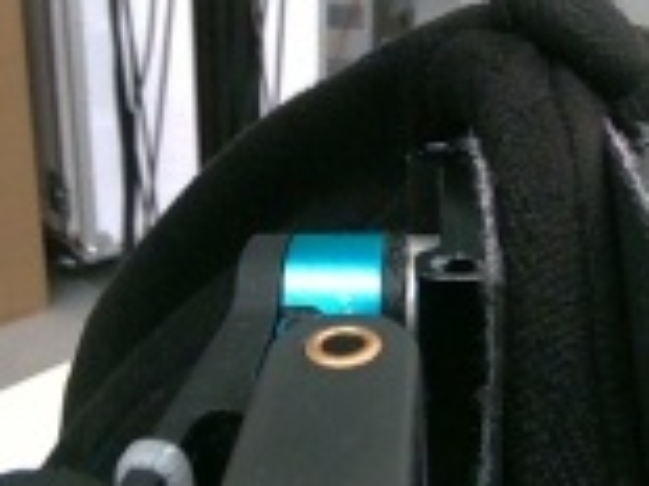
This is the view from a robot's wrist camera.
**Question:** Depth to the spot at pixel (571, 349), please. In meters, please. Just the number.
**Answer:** 0.086

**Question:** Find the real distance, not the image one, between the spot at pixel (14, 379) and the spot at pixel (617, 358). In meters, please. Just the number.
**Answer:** 1.970

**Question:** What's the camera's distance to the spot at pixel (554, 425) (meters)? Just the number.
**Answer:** 0.085

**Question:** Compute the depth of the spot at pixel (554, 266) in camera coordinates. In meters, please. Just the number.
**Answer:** 0.089

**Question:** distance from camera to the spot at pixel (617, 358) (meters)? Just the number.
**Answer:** 0.088

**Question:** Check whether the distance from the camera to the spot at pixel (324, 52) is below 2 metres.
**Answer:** No

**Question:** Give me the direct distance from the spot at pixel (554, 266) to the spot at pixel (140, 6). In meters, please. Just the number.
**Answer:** 1.373

